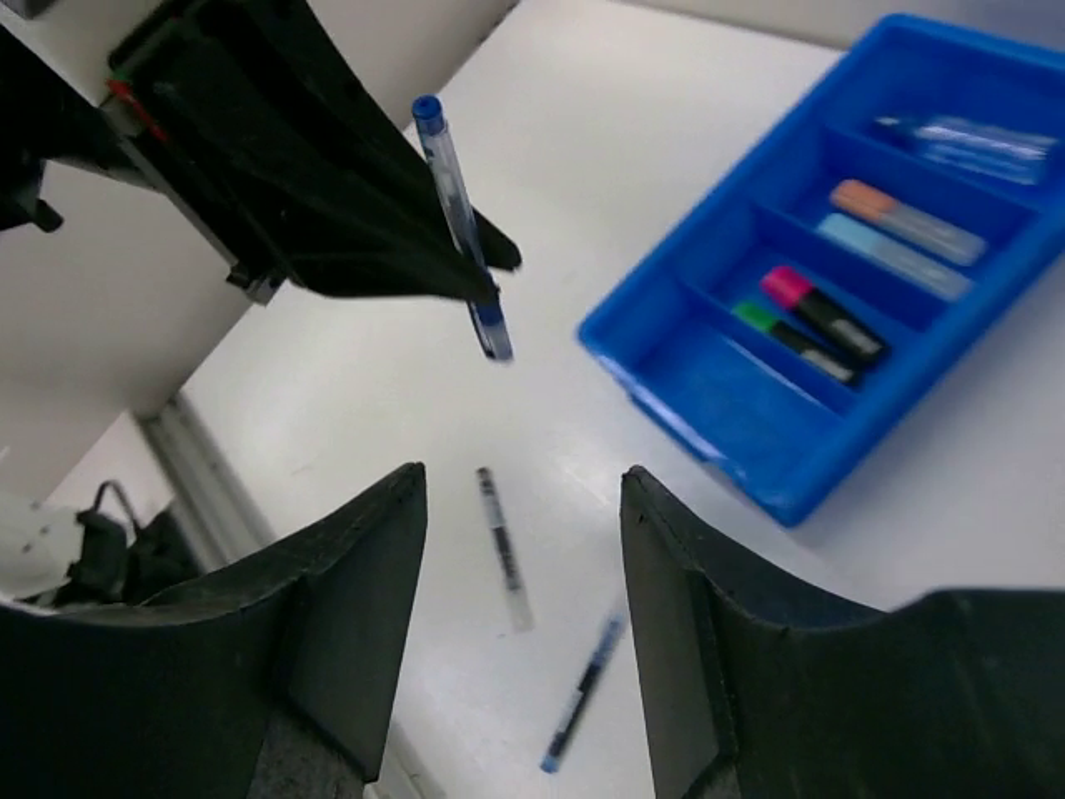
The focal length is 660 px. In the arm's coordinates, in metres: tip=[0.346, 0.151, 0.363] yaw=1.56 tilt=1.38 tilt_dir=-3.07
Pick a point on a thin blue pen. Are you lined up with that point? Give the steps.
Thin blue pen: at (430, 124)
Where the gripper would land if lowered vertically: (747, 650)
Offset right in the picture ≈ -0.017 m
Offset up in the picture ≈ 0.095 m
Picture right, in the arm's axes = (cos(yaw), sin(yaw)) = (cos(1.56), sin(1.56)) = (0.011, 1.000)
Picture up, in the arm's axes = (-sin(yaw), cos(yaw)) = (-1.000, 0.011)
Move = offset right × picture right + offset up × picture up = -0.017 × (0.011, 1.000) + 0.095 × (-1.000, 0.011) = (-0.095, -0.016) m
Target = tip + move = (0.346, 0.151) + (-0.095, -0.016) = (0.251, 0.135) m
Distance to move = √((-0.095)² + (-0.016)²) = 0.096 m
Lined up (within 0.02 m)? 0.096 ≥ 0.02, so no
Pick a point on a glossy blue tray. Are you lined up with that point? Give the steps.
Glossy blue tray: at (782, 428)
Where the gripper would land if lowered vertically: (747, 650)
Offset right in the picture ≈ 0.045 m
Offset up in the picture ≈ 0.149 m
Picture right, in the arm's axes = (cos(yaw), sin(yaw)) = (cos(1.56), sin(1.56)) = (0.011, 1.000)
Picture up, in the arm's axes = (-sin(yaw), cos(yaw)) = (-1.000, 0.011)
Move = offset right × picture right + offset up × picture up = 0.045 × (0.011, 1.000) + 0.149 × (-1.000, 0.011) = (-0.149, 0.047) m
Target = tip + move = (0.346, 0.151) + (-0.149, 0.047) = (0.197, 0.198) m
Distance to move = √((-0.149)² + 0.047²) = 0.156 m
Lined up (within 0.02 m)? 0.156 ≥ 0.02, so no
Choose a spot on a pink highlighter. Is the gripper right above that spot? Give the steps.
Pink highlighter: at (792, 292)
Where the gripper would land if lowered vertically: (747, 650)
Offset right in the picture ≈ 0.070 m
Offset up in the picture ≈ 0.251 m
Picture right, in the arm's axes = (cos(yaw), sin(yaw)) = (cos(1.56), sin(1.56)) = (0.011, 1.000)
Picture up, in the arm's axes = (-sin(yaw), cos(yaw)) = (-1.000, 0.011)
Move = offset right × picture right + offset up × picture up = 0.070 × (0.011, 1.000) + 0.251 × (-1.000, 0.011) = (-0.250, 0.073) m
Target = tip + move = (0.346, 0.151) + (-0.250, 0.073) = (0.096, 0.224) m
Distance to move = √((-0.250)² + 0.073²) = 0.260 m
Lined up (within 0.02 m)? 0.260 ≥ 0.02, so no
